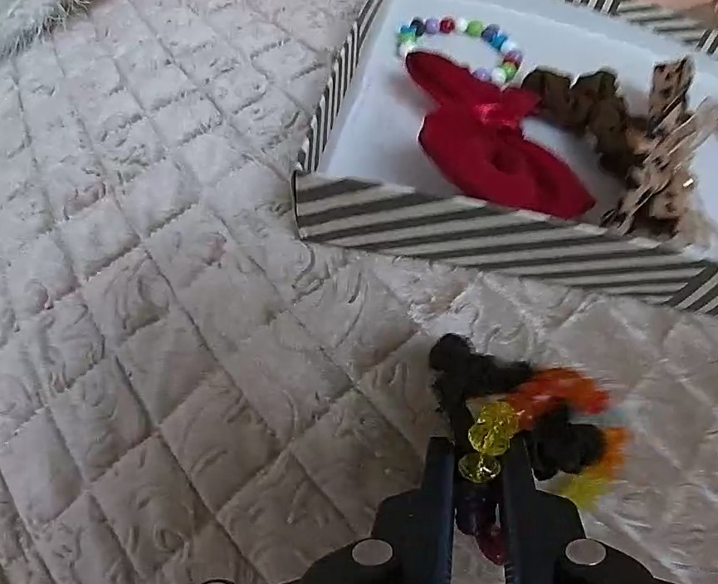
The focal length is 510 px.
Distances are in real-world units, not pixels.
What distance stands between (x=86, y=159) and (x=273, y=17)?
146mm

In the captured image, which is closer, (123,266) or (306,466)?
(306,466)

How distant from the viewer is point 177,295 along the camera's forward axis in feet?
0.588

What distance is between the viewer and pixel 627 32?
286 mm

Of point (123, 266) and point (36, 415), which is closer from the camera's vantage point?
point (36, 415)

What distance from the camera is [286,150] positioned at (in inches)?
8.70

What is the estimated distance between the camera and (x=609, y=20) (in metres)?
0.284

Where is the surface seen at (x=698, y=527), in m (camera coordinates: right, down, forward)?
(0.112, 0.080, 0.132)

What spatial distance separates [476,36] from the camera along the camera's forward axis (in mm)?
271

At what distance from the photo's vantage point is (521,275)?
185mm

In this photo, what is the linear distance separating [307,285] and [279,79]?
0.130 meters

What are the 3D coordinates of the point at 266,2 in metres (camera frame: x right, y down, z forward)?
(-0.071, -0.190, 0.300)

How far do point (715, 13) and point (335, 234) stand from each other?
0.402 m

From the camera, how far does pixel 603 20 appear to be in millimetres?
285

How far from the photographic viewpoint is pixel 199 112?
23.5 cm

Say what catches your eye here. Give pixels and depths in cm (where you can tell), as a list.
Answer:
- black scrunchie (480, 373): 15.5 cm
- rainbow bead bracelet (488, 435)
- red bow (496, 149): 18.2 cm
- striped tray (563, 261): 17.0 cm

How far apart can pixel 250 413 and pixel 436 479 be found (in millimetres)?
77

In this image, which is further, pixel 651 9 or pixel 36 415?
pixel 651 9
